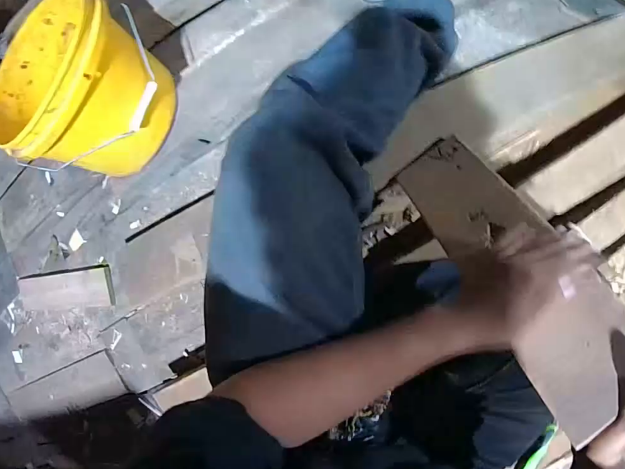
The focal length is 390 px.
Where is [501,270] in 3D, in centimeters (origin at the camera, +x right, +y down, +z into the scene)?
(17.3, 3.6, 33.3)

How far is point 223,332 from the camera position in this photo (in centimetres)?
38.6

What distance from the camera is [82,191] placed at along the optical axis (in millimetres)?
794

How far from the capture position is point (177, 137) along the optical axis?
68.0 cm

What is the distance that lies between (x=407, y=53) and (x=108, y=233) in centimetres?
72.0

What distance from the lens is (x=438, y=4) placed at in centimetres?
48.3

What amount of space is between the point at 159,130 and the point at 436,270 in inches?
19.42

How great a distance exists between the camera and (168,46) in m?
0.730

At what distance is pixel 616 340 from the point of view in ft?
0.864

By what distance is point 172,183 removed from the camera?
0.737 m

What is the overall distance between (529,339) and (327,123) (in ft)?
0.906

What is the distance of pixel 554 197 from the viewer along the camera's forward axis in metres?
0.546

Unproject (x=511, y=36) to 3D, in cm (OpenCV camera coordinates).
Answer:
(38.2, -39.0, 62.6)

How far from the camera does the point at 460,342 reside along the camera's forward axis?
0.322 m

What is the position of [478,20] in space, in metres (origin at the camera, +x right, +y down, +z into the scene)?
(0.318, -0.426, 0.644)
